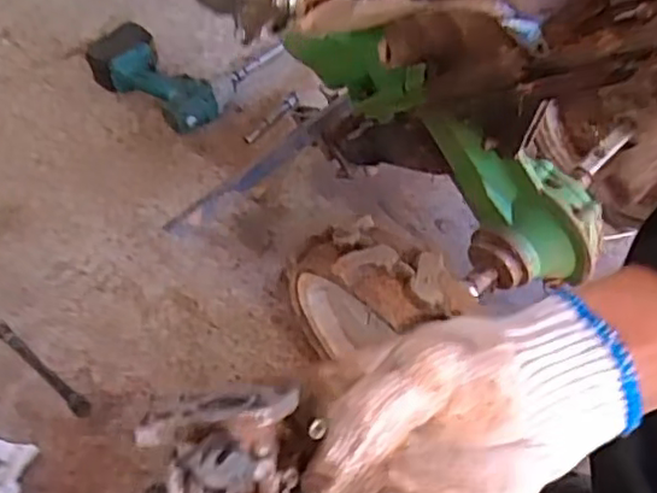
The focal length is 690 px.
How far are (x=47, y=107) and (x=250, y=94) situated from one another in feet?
1.24

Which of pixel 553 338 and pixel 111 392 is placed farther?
pixel 111 392

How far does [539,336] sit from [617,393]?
0.04 metres

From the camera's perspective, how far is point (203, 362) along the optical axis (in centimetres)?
93.2

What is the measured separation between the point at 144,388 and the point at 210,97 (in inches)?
19.71

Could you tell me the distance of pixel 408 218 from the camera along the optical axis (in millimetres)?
1036

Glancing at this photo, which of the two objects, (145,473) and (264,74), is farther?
(264,74)

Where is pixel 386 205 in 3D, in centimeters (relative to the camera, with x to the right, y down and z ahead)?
(8.8, -6.3, 104.5)

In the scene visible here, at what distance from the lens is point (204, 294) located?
39.41 inches

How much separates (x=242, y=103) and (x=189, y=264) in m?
0.34

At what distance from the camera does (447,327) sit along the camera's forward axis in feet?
0.91

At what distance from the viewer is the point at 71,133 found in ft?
3.99

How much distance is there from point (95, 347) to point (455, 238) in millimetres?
529

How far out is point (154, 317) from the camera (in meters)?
0.98

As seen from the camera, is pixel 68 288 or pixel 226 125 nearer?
pixel 68 288

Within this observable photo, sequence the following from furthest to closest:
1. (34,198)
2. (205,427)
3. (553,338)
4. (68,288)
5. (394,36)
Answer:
(34,198) → (68,288) → (394,36) → (553,338) → (205,427)

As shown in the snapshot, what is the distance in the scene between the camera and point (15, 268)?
103.7 cm

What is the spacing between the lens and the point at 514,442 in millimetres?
273

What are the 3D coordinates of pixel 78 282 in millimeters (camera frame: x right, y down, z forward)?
(-365, 52, 1019)

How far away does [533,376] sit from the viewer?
0.27 m

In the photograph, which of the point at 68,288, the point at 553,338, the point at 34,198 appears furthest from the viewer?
the point at 34,198

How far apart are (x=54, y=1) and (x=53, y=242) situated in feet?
2.17

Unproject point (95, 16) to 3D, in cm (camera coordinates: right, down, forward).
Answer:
(-48.9, -48.4, 143.9)
